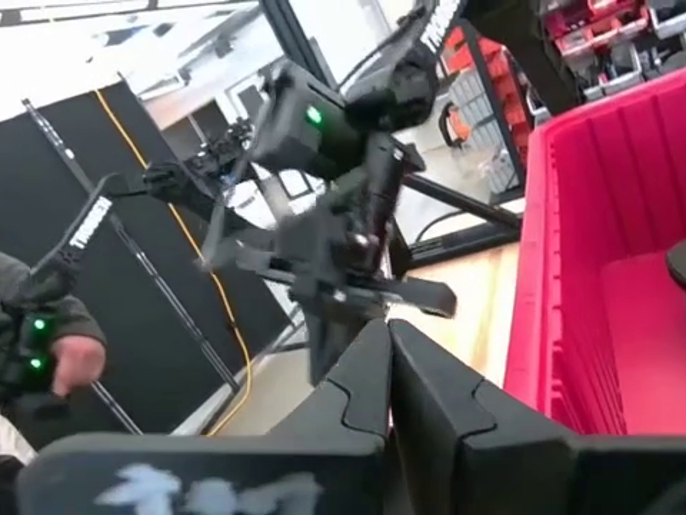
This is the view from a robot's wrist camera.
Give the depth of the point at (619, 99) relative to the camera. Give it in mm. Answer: 507 mm
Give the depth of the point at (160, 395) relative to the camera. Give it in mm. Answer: 2479 mm
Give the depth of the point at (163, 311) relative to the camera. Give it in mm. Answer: 2505 mm
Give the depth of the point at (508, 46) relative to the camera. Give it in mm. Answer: 576 mm
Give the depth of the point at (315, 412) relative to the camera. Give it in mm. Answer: 62 mm
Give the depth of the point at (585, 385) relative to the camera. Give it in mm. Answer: 270 mm
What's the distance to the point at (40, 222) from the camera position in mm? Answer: 2092 mm
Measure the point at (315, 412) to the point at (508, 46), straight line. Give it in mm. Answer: 623 mm
